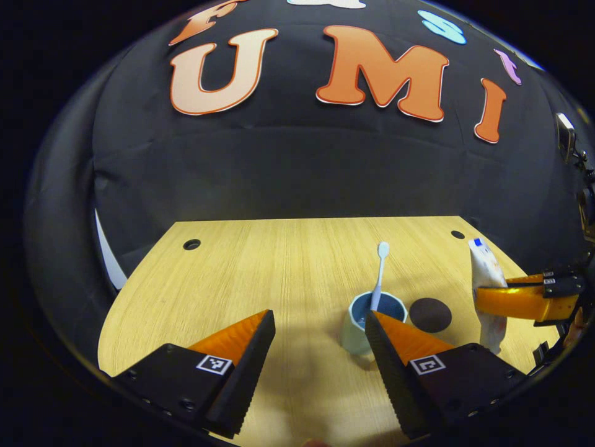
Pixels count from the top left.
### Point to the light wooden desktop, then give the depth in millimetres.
(271,267), 428 mm

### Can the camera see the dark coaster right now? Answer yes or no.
yes

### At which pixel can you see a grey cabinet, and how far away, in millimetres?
I'd need a view that shows the grey cabinet, and this one doesn't.

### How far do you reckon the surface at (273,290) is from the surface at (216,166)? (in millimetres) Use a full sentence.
The estimated distance from the surface at (216,166) to the surface at (273,290) is 381 mm.

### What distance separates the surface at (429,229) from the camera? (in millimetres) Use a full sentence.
The depth of the surface at (429,229) is 532 mm.

